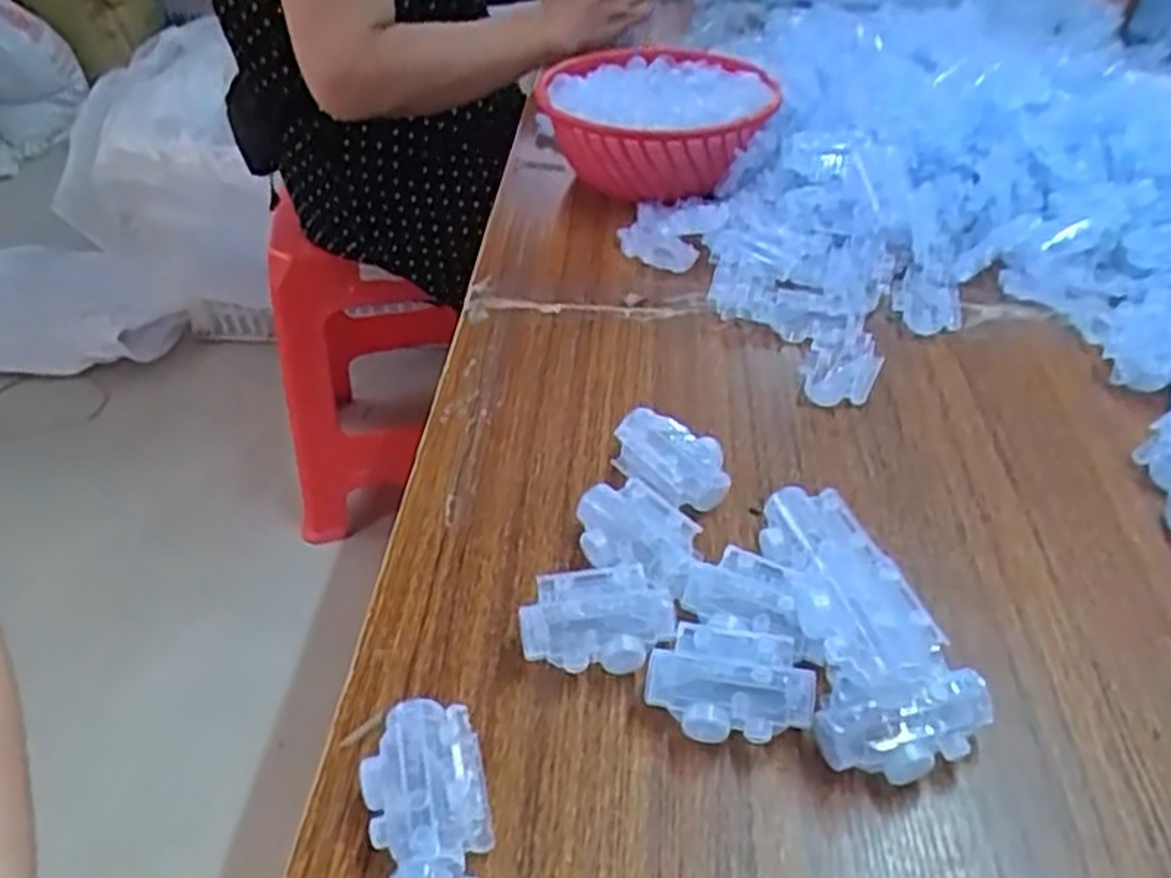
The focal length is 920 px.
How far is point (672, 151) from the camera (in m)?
0.75
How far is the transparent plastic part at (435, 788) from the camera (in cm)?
36.2
